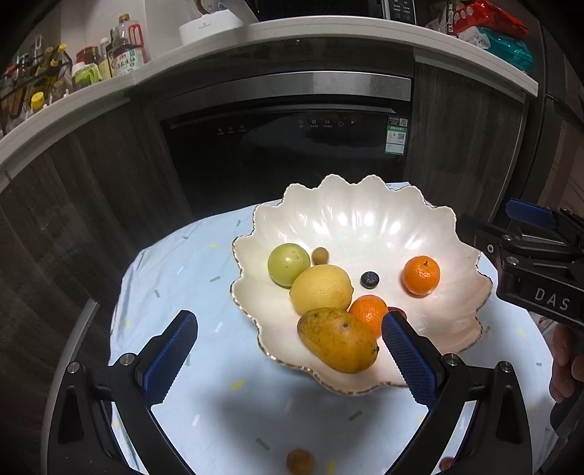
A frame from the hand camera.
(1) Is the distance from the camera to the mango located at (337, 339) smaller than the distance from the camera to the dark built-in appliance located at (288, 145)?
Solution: yes
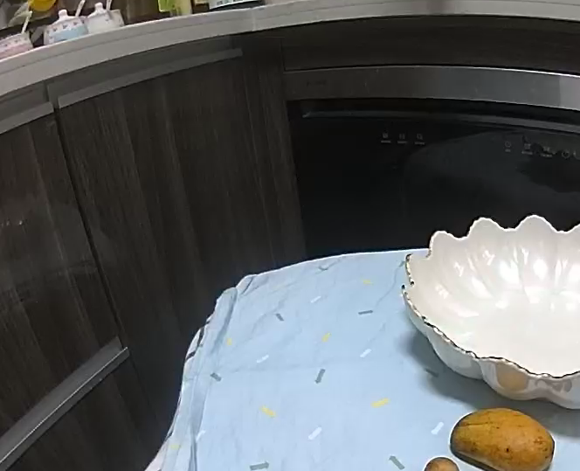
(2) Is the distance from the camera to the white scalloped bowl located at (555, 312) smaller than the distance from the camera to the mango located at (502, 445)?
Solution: no
